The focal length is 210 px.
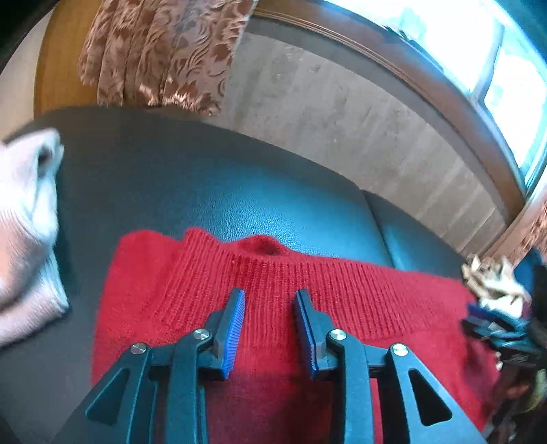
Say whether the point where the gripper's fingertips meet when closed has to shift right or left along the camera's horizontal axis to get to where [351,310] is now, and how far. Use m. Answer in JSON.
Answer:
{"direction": "right", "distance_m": 0.060}

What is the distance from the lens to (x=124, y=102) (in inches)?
13.09

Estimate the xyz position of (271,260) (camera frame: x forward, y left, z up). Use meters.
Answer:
(0.164, -0.001, -0.020)

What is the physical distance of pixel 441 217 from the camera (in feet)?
2.024

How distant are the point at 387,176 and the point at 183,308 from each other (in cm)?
68.0

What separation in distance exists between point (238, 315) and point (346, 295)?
8.7 cm

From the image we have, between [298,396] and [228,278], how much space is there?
90 mm

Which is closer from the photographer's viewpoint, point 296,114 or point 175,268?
point 175,268

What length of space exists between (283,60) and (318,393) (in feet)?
2.109

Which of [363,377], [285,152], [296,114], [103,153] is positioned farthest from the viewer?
[296,114]

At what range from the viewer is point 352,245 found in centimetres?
27.9

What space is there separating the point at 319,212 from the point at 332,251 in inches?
2.84

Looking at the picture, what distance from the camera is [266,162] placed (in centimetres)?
34.9

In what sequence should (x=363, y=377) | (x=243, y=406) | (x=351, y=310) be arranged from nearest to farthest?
(x=363, y=377)
(x=243, y=406)
(x=351, y=310)

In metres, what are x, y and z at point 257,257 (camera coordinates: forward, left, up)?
(0.164, 0.009, -0.017)

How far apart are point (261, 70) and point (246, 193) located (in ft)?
1.405

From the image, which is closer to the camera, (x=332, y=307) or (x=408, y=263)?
(x=332, y=307)

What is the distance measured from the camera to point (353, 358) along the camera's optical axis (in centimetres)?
6.6

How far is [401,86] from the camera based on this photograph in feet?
1.299

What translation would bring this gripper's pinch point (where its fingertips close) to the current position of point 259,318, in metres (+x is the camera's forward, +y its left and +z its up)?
(-0.005, 0.006, -0.017)

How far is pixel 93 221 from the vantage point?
155mm

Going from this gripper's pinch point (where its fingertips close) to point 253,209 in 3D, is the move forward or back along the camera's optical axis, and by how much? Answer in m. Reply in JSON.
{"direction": "forward", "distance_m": 0.121}

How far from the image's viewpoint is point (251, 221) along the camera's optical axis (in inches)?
9.29

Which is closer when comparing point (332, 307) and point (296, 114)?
point (332, 307)

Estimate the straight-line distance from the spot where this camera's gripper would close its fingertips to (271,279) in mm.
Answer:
20

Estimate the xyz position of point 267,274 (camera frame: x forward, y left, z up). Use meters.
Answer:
(0.154, 0.002, -0.029)

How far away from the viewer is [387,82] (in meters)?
0.403
